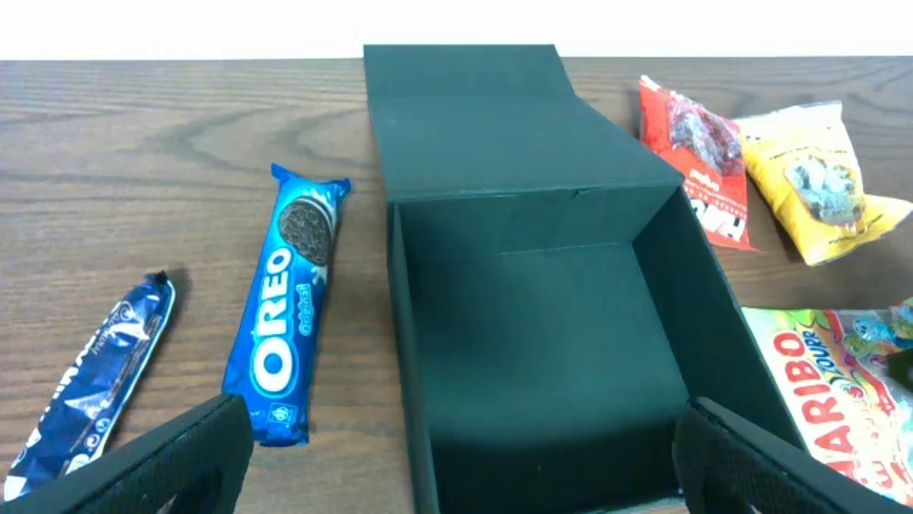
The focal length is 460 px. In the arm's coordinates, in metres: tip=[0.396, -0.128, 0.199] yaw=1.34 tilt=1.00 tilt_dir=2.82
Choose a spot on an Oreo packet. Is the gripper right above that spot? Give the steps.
Oreo packet: at (271, 359)
Going straight down, the gripper lands at: (405, 490)
Error right in the picture ≈ -0.081 m
Error up in the picture ≈ 0.062 m
Picture right, in the arm's axes = (cos(yaw), sin(yaw)) = (cos(1.34), sin(1.34)) = (0.229, 0.973)
Picture up, in the arm's axes = (-sin(yaw), cos(yaw)) = (-0.973, 0.229)
Move = error right · picture right + error up · picture up = -0.081 · (0.229, 0.973) + 0.062 · (-0.973, 0.229) = (-0.079, -0.065) m
Target = tip + move = (0.396, -0.128) + (-0.079, -0.065) = (0.317, -0.193) m
Length of the move = √((-0.079)² + (-0.065)²) = 0.102 m
Lined up (within 0.02 m)? 0.102 ≥ 0.02, so no
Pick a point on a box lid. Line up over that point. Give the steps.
Box lid: at (487, 127)
Going straight down, the gripper lands at: (405, 490)
Error right in the picture ≈ 0.045 m
Error up in the picture ≈ 0.255 m
Picture right, in the arm's axes = (cos(yaw), sin(yaw)) = (cos(1.34), sin(1.34)) = (0.229, 0.973)
Picture up, in the arm's axes = (-sin(yaw), cos(yaw)) = (-0.973, 0.229)
Move = error right · picture right + error up · picture up = 0.045 · (0.229, 0.973) + 0.255 · (-0.973, 0.229) = (-0.238, 0.102) m
Target = tip + move = (0.396, -0.128) + (-0.238, 0.102) = (0.158, -0.026) m
Length of the move = √((-0.238)² + 0.102²) = 0.259 m
Lined up before the move (within 0.02 m)? 0.259 ≥ 0.02, so no
